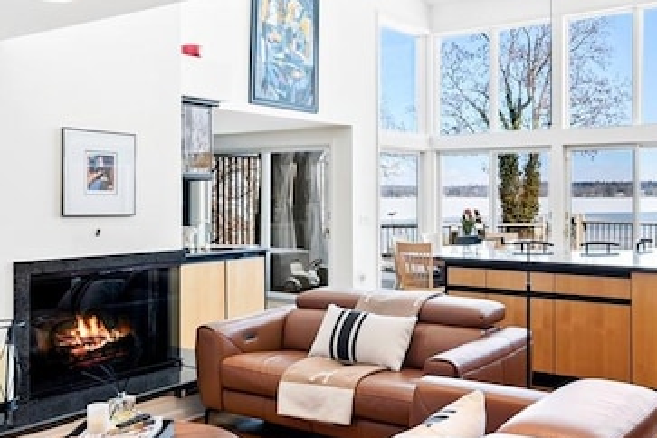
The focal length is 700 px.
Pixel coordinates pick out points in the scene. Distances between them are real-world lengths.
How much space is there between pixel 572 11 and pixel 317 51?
3268mm

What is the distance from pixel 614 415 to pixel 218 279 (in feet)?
13.0

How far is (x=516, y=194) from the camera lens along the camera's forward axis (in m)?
9.09

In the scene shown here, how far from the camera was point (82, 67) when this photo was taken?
14.6 feet

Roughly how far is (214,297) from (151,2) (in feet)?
9.20

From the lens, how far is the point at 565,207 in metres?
8.58

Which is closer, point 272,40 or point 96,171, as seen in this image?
point 96,171

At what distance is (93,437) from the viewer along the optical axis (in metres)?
2.85

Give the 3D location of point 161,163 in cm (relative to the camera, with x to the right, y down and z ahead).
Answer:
(-113, -38, 493)

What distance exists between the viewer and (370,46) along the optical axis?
28.3 feet

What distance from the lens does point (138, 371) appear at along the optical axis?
4.81 m

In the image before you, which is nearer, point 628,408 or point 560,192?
point 628,408

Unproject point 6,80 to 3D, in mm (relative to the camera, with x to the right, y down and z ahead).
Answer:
(-1777, -771, 4078)

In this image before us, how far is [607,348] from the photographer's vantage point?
4.66 m

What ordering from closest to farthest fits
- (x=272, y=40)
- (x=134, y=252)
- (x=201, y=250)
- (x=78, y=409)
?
(x=78, y=409), (x=134, y=252), (x=201, y=250), (x=272, y=40)

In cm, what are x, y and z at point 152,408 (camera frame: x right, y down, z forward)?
(-106, 115, 441)

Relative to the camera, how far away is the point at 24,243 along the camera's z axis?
4.18m

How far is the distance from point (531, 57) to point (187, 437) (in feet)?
24.2

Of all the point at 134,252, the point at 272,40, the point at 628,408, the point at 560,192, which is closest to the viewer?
the point at 628,408

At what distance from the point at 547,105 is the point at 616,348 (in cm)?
480

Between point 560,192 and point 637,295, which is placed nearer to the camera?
point 637,295

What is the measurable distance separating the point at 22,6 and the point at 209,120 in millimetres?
2484

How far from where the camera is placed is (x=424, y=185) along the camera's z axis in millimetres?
9788
